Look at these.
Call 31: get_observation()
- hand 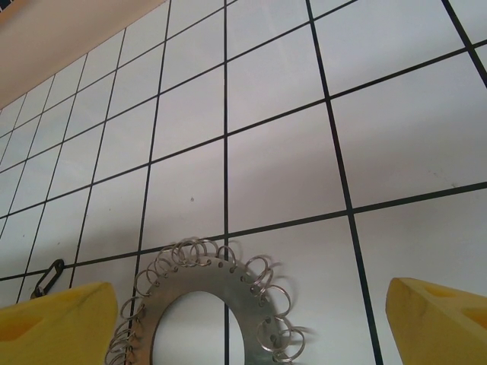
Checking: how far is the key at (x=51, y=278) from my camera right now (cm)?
34.0
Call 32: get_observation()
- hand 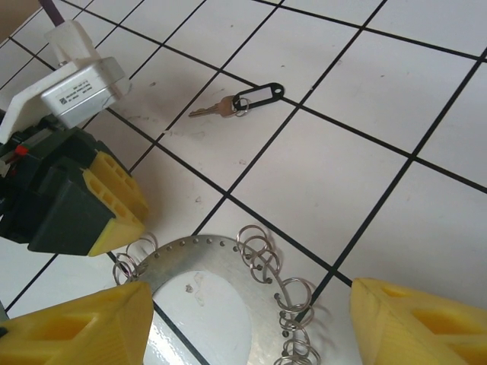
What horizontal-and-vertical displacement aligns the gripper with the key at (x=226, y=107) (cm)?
left by 1.9 and up by 1.2
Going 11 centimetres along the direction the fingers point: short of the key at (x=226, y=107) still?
yes
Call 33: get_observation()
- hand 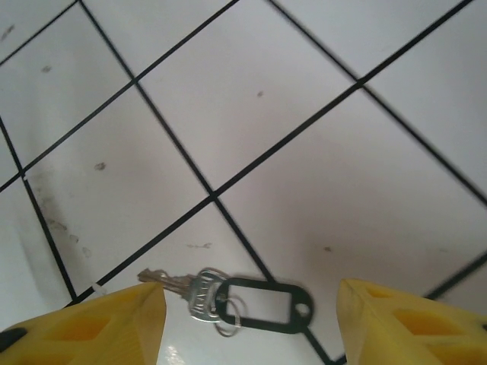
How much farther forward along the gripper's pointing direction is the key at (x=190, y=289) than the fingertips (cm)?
4.8
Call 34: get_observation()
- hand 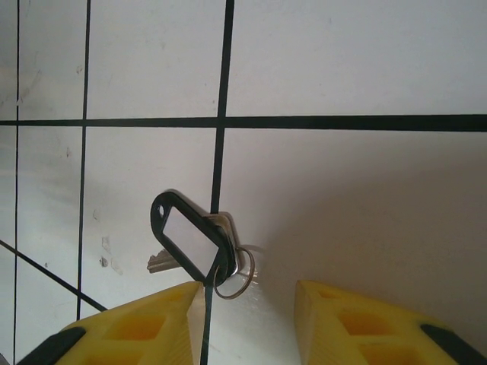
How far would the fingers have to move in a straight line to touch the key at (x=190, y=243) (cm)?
3.6
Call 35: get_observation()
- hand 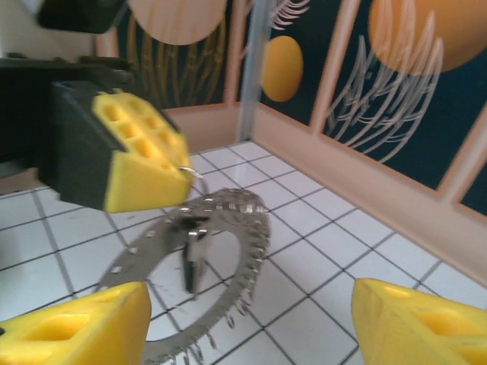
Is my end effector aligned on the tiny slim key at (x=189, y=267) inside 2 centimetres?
no
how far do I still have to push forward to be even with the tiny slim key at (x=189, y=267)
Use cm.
5.9
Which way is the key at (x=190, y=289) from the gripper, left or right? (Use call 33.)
left
